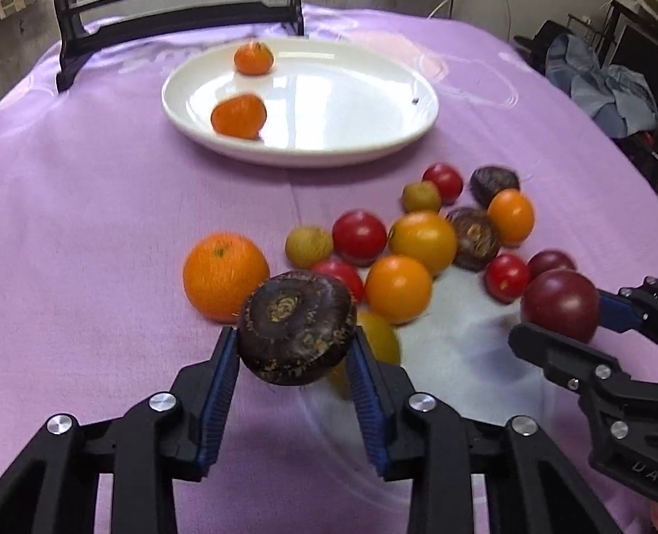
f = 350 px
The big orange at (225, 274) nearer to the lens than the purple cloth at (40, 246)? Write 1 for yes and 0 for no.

1

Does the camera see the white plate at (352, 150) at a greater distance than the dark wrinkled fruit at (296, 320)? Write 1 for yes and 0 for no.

1

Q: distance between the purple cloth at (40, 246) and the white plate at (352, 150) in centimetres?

About 22.9 centimetres apart.

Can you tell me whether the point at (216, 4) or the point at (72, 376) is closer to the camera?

The point at (72, 376) is the nearer one.

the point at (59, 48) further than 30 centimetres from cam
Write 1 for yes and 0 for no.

1

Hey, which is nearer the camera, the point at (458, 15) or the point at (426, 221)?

The point at (426, 221) is nearer the lens.

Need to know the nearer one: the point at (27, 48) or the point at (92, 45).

Pretty sure it's the point at (92, 45).

